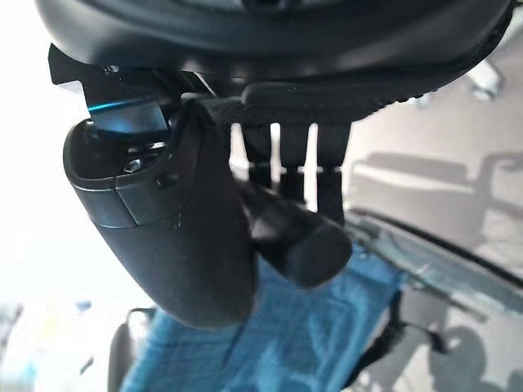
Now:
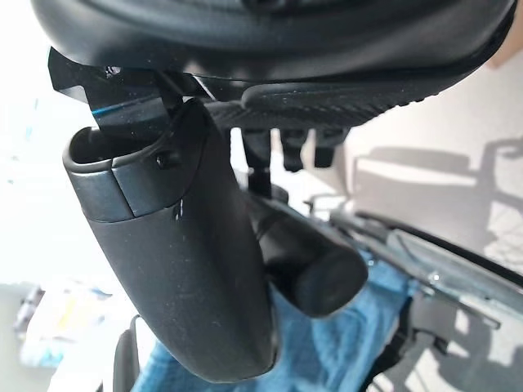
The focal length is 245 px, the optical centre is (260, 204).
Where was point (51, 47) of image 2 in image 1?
on the gripper
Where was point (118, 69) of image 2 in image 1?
on the gripper
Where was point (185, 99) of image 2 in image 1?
on the gripper
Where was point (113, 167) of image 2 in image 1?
moved
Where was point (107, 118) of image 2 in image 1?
on the gripper
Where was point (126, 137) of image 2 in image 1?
on the gripper
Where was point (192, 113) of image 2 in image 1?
on the gripper
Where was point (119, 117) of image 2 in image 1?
on the gripper
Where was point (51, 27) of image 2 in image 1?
on the gripper
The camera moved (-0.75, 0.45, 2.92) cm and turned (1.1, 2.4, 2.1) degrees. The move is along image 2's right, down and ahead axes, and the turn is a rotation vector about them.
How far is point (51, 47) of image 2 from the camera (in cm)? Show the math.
Same point in image 1: it moves with the camera, so can't triangulate
Estimated depth ≈ 5.3 cm
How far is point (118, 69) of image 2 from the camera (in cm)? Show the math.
Same point in image 1: it moves with the camera, so can't triangulate
Estimated depth ≈ 5.5 cm
